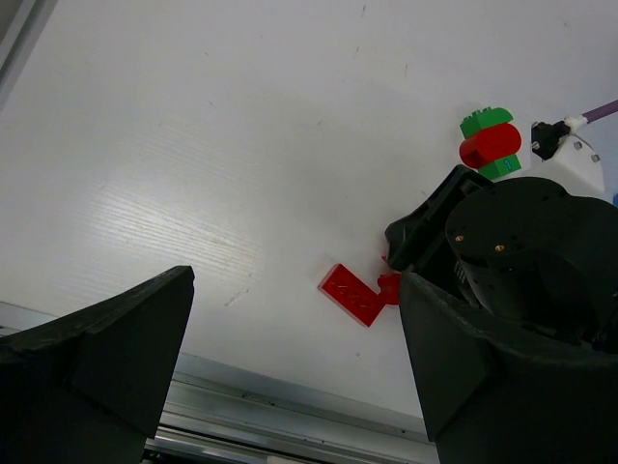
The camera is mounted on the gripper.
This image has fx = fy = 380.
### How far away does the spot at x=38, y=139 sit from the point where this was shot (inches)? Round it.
about 14 in

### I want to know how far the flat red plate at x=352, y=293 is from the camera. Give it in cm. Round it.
about 38 cm

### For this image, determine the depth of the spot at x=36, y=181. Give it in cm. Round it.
about 35 cm

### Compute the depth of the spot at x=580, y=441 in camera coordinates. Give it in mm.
about 55 mm

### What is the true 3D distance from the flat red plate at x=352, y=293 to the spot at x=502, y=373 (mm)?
about 314 mm

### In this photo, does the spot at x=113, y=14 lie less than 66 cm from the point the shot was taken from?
yes

